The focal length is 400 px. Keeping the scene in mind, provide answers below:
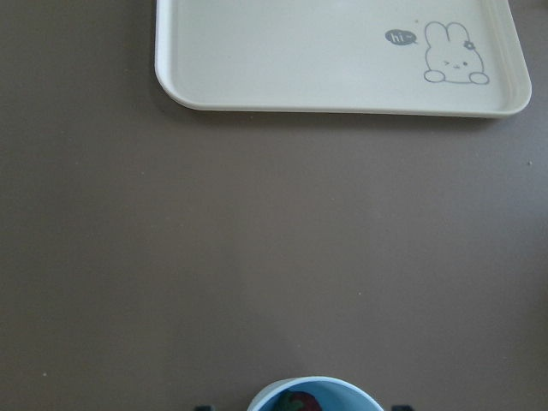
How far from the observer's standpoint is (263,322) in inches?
10.28

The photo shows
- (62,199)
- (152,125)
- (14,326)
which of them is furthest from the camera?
(152,125)

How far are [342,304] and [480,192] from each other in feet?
0.471

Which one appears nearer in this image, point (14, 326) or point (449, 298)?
point (14, 326)

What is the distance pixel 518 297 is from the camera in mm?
289

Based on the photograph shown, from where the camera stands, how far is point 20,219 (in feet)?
0.856

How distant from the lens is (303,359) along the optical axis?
25.8 centimetres

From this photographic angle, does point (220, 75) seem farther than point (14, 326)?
Yes

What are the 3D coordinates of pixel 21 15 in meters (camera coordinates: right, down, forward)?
(-0.194, -0.147, 0.303)

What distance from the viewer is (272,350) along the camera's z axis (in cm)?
25.7

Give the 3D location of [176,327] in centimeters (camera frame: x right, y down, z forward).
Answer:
(-6.2, 7.6, 25.4)

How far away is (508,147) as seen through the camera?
0.325m

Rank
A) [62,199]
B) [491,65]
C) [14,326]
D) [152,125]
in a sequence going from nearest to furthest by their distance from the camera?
1. [14,326]
2. [62,199]
3. [152,125]
4. [491,65]

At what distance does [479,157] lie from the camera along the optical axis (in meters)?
0.319

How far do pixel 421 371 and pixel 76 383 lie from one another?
218 mm

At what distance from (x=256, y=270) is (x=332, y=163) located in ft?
0.324

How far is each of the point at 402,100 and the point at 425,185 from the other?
0.073 m

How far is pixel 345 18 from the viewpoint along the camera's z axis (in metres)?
0.341

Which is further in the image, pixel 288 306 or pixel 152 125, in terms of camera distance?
pixel 152 125

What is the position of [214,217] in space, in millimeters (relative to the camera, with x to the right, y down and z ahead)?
(-42, 6, 277)

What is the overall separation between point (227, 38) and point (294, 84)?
66 mm

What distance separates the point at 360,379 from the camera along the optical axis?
0.849 ft

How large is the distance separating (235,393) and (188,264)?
86mm
